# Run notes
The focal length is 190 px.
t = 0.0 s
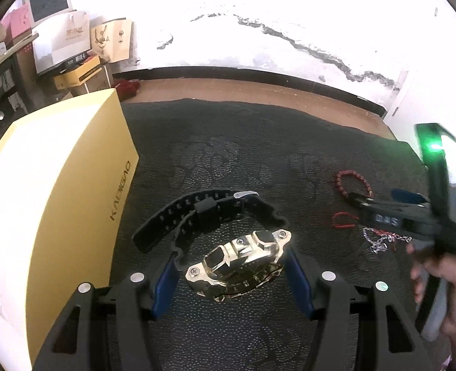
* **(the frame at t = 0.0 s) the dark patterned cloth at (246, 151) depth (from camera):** 25.9 centimeters.
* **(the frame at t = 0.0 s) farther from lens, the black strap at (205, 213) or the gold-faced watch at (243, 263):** The black strap.
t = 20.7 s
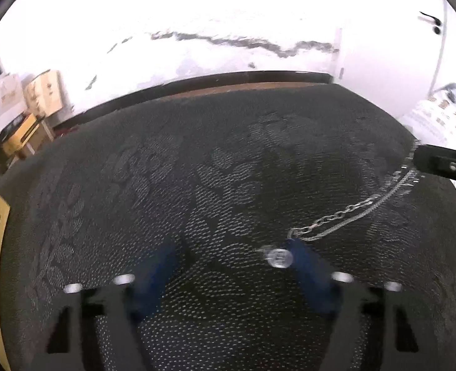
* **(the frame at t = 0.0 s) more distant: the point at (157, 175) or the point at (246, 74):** The point at (246, 74).
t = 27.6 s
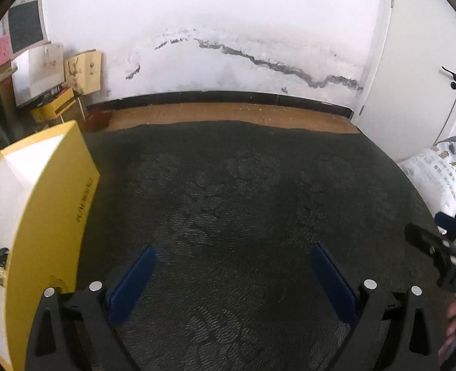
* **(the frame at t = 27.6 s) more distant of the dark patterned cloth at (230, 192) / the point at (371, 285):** The dark patterned cloth at (230, 192).
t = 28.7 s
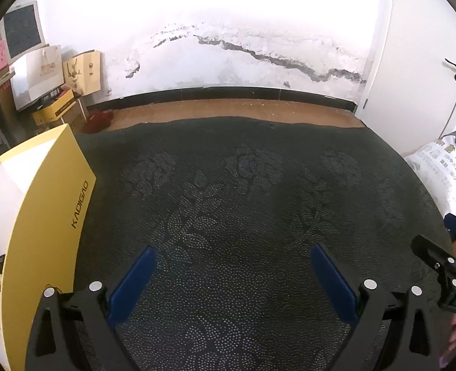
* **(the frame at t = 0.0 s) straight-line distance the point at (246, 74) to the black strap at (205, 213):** 145.4 centimeters.
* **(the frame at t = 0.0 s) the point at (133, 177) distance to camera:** 22.3 centimeters.
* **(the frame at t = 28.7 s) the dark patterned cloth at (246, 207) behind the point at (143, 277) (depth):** 14.4 centimeters.
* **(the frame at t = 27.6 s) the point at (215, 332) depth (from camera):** 14.4 centimeters.
